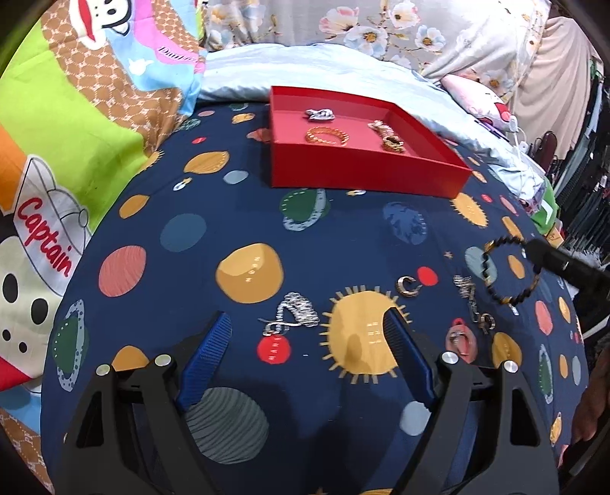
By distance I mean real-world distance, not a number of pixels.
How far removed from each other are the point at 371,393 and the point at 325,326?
54 millimetres

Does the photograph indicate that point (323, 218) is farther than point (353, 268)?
Yes

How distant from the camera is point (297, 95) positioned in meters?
0.342

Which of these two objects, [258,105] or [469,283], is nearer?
[469,283]

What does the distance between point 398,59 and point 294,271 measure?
1.320 m

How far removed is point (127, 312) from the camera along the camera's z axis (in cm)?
12.4

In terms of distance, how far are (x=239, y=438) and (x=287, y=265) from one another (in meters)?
0.121

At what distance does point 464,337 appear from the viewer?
0.148 meters

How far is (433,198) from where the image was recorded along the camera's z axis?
254 mm

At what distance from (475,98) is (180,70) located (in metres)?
1.173

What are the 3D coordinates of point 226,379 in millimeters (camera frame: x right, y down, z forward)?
(-45, 76, 114)

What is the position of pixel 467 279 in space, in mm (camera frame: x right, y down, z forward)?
(157, 31, 185)

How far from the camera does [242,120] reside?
1.055 ft

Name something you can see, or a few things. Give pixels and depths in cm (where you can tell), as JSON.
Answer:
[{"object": "red tray", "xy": [366, 168], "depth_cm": 21.3}, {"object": "silver chain", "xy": [296, 310]}]

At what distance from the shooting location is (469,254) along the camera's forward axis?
20.7 centimetres

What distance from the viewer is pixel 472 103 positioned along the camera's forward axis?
720 millimetres

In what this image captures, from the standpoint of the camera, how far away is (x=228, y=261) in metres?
0.163

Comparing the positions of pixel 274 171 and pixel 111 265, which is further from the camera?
pixel 274 171
